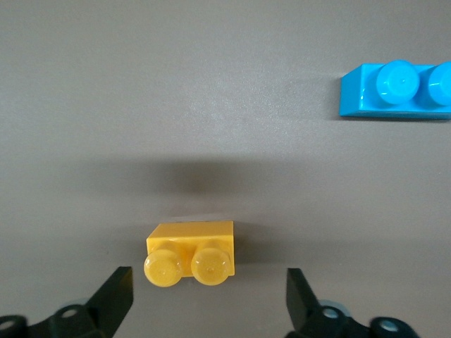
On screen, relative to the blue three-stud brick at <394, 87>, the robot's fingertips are lower.
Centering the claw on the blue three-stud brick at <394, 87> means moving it 111 millimeters to the right and 113 millimeters up.
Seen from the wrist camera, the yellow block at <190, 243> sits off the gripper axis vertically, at 8 millimeters up.
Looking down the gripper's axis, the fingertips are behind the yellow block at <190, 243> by 32 millimeters.
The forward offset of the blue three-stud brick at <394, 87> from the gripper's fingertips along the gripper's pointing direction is 10 millimeters.
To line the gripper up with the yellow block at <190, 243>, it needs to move 16 millimeters to the left.
